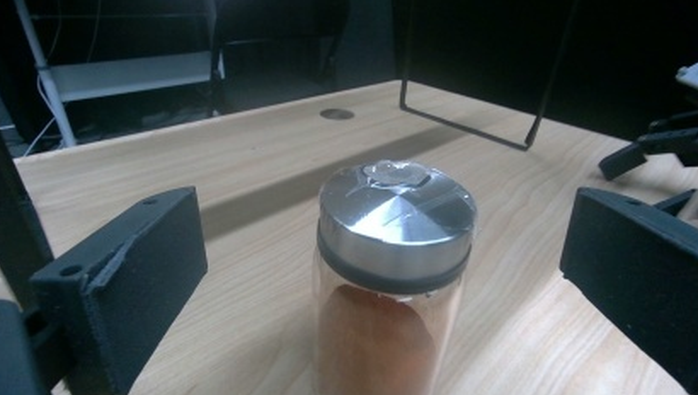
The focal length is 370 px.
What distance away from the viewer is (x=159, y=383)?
0.19 metres

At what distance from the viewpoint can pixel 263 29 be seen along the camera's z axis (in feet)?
4.38

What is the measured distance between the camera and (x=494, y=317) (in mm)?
236

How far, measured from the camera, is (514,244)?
1.005 feet

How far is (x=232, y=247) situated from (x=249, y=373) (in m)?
0.11

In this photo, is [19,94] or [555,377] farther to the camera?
[19,94]

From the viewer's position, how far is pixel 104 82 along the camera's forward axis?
70.23 inches

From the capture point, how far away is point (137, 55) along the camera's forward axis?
6.458 feet

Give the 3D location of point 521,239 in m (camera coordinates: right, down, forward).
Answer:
(0.147, 0.035, 0.312)

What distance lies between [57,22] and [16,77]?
0.993ft

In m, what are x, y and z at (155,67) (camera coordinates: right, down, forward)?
(-1.004, -0.677, 1.918)

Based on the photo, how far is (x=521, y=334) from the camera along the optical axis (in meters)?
0.22

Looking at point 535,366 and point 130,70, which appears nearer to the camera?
point 535,366

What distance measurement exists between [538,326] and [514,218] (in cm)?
13.0

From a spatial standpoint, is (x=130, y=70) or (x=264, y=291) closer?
(x=264, y=291)

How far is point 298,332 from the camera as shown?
0.722 ft

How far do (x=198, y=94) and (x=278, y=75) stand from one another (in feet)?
3.35

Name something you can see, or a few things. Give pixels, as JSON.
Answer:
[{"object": "jar", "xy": [392, 332]}]
